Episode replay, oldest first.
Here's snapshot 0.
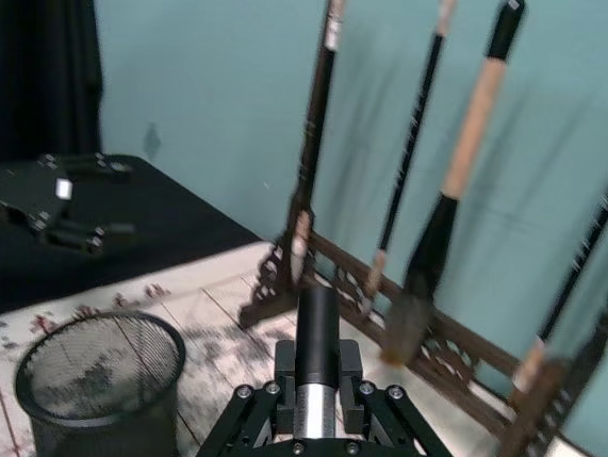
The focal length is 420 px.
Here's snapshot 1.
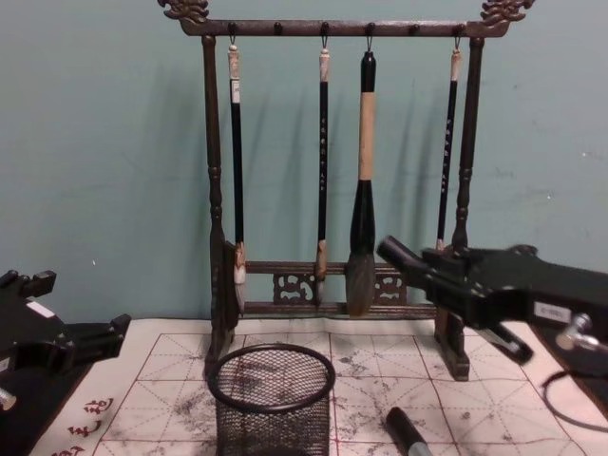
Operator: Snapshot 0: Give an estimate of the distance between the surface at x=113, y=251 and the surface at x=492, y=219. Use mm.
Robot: About 405 millimetres.
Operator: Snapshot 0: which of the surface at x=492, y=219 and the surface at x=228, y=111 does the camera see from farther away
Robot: That's the surface at x=228, y=111.
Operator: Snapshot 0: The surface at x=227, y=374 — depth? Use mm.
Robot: I'd say 352 millimetres.
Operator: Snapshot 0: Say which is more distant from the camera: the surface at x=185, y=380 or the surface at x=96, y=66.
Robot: The surface at x=96, y=66.
